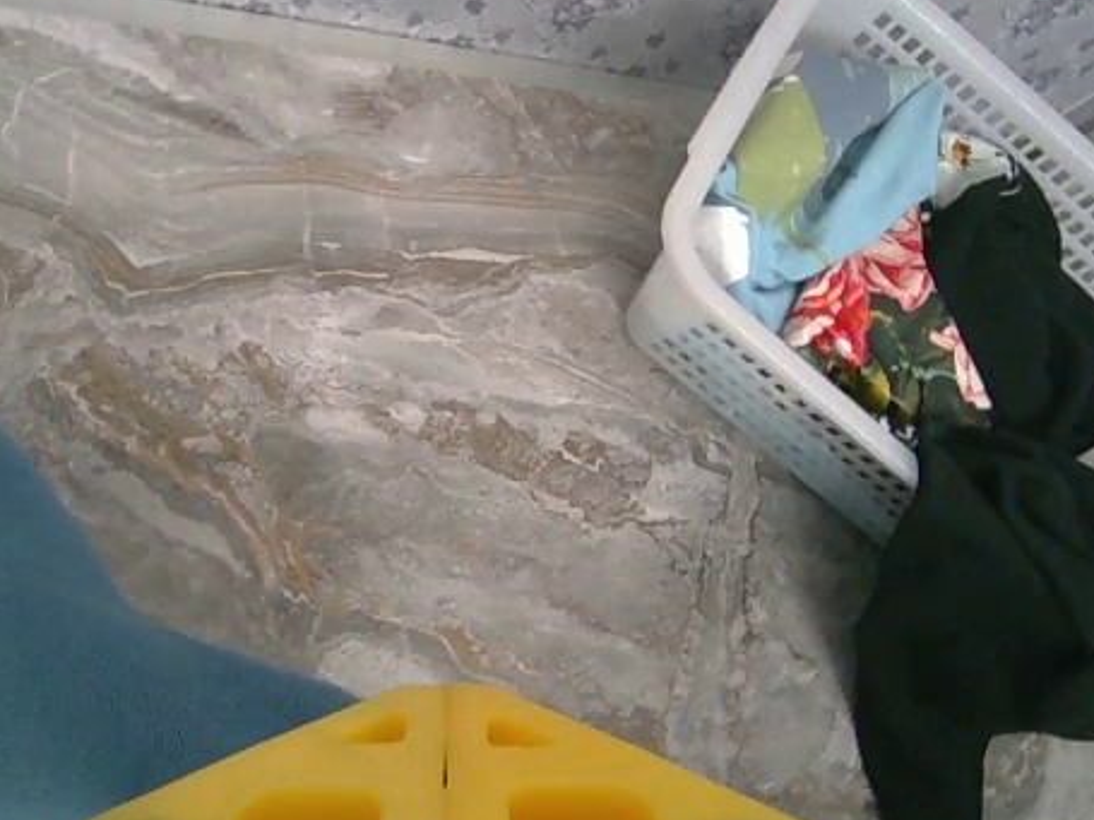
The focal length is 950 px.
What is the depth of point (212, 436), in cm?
39.4
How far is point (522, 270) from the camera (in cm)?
47.9
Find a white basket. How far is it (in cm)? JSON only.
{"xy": [854, 6], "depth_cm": 50.2}
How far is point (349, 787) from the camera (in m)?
0.071
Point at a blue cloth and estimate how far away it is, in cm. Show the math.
Position in the image: (833, 162)
Edge pixels: (757, 110), (881, 235)
Size in the image = sqrt((881 - 757)^2 + (235 - 110)^2) = 176 px
True size ≈ 8.5 cm
Depth = focal length * true size / size in the image = 950 * 8.5 / 176 = 45.9 cm
